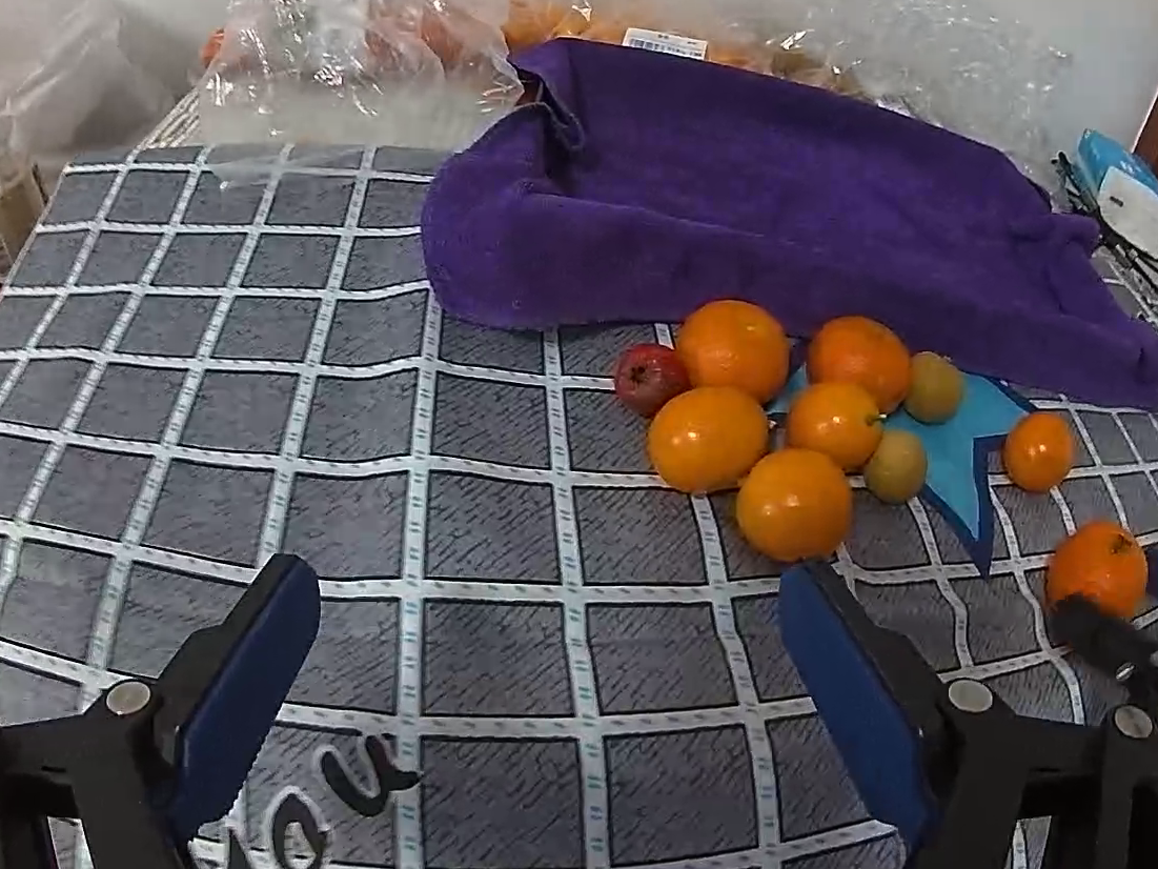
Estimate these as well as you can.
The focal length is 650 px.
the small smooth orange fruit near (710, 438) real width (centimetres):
4
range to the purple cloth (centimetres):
30
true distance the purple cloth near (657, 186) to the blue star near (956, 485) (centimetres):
19
